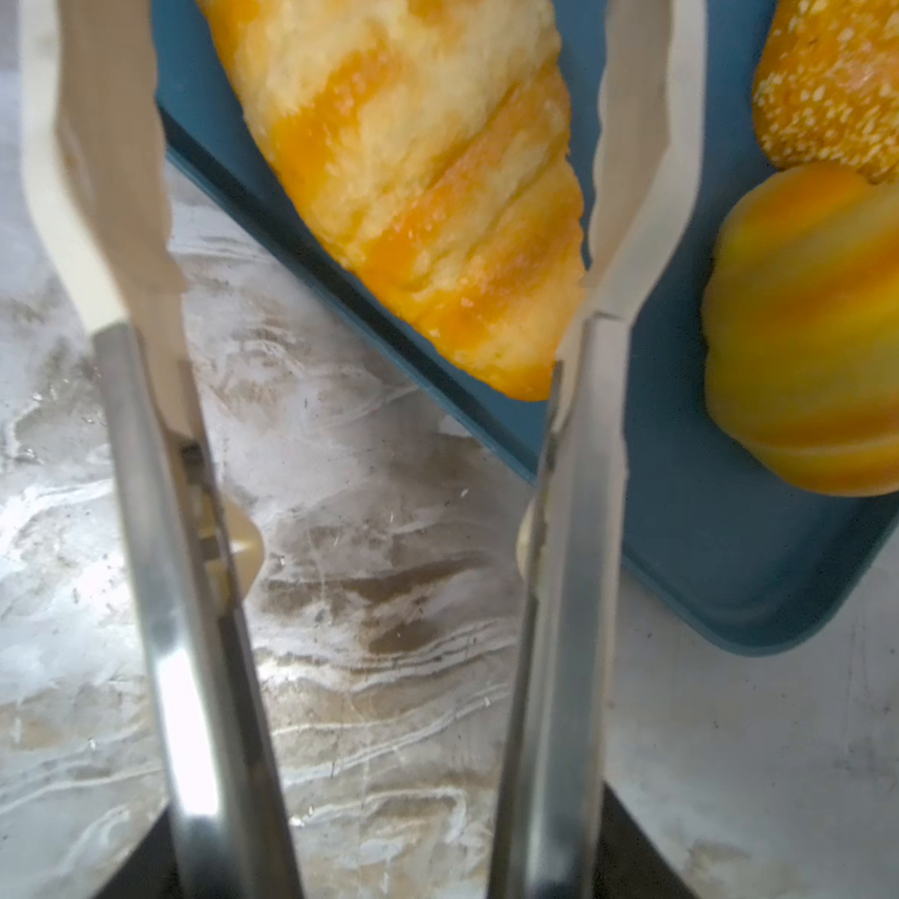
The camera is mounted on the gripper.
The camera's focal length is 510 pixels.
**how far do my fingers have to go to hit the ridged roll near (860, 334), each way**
11.0 cm right / 5.7 cm up / 5.2 cm forward.

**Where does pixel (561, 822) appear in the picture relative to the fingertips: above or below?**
Below.

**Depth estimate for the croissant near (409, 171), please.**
9.5 cm.

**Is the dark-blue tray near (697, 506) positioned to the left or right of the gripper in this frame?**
Right.

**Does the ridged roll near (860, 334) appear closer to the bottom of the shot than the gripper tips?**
No.

